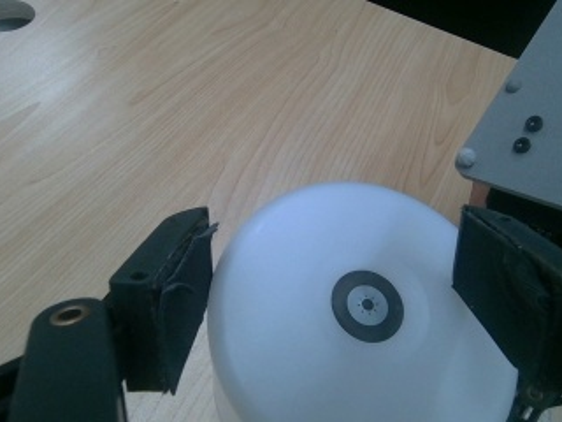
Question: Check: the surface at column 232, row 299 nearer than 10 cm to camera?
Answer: Yes

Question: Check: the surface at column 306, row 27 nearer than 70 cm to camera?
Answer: Yes

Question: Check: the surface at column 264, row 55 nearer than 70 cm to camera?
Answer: Yes

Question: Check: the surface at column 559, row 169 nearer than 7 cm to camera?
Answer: No

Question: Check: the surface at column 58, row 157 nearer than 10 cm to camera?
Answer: No

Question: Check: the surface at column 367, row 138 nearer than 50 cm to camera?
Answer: Yes

